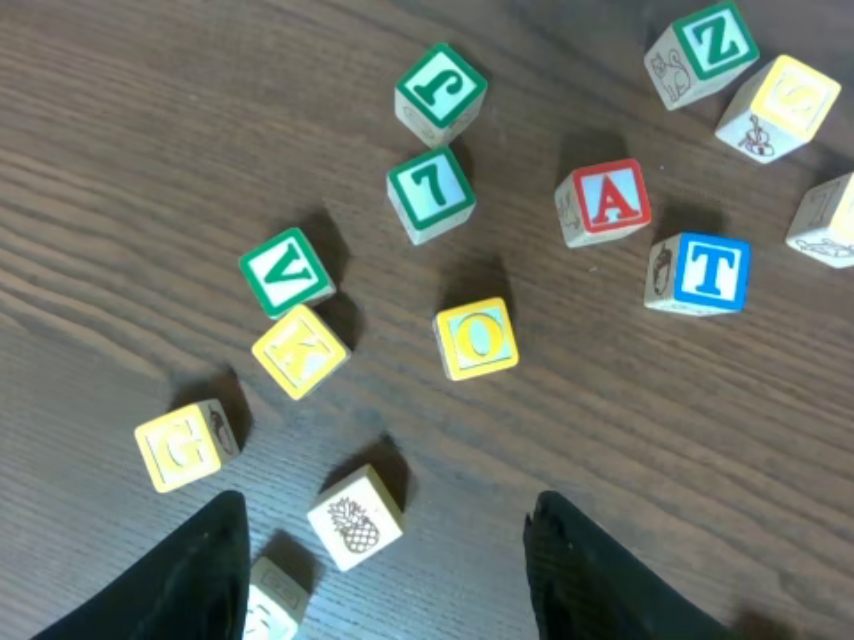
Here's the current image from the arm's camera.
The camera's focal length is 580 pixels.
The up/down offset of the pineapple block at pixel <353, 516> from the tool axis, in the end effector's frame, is 106 mm down.
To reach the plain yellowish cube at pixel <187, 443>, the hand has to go left.
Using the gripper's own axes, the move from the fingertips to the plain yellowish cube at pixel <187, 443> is 82 mm to the left, 82 mm down and 125 mm forward.
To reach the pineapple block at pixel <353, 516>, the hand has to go left.
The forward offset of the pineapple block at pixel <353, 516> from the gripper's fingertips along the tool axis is 109 mm.
